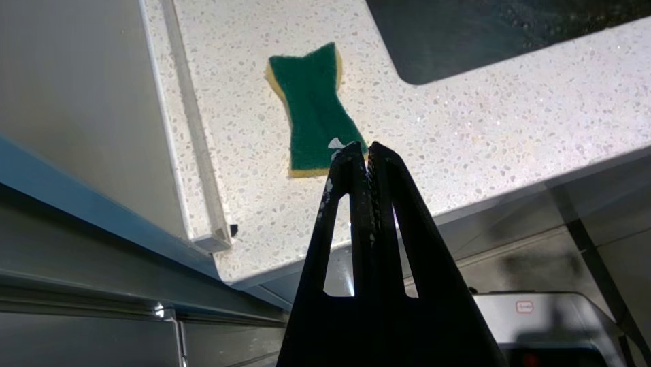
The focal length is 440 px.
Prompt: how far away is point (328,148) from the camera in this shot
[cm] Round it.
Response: roughly 31 centimetres

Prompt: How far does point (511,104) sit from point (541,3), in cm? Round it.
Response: roughly 41 centimetres

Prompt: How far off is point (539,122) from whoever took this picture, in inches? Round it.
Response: roughly 13 inches

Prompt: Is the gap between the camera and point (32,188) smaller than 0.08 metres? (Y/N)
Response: N

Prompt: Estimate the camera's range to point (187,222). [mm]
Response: roughly 265 millimetres

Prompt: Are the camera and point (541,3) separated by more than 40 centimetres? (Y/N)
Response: Y

